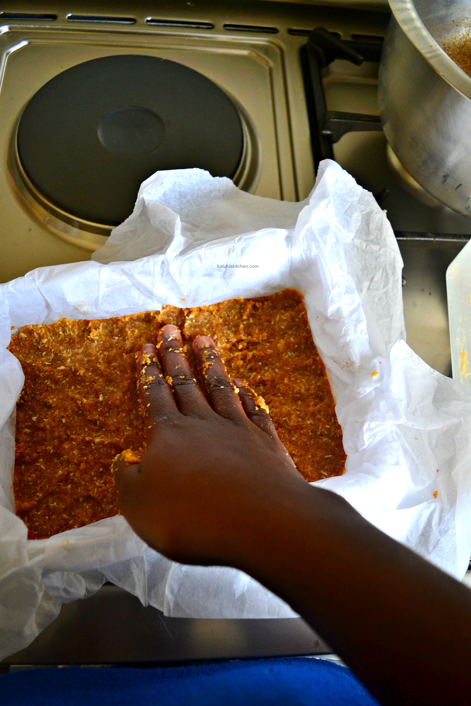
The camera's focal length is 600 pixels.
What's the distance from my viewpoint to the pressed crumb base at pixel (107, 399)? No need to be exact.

16 inches.

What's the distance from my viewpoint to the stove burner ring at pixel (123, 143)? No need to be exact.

19 inches.

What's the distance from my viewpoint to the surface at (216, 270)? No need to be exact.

17 inches.

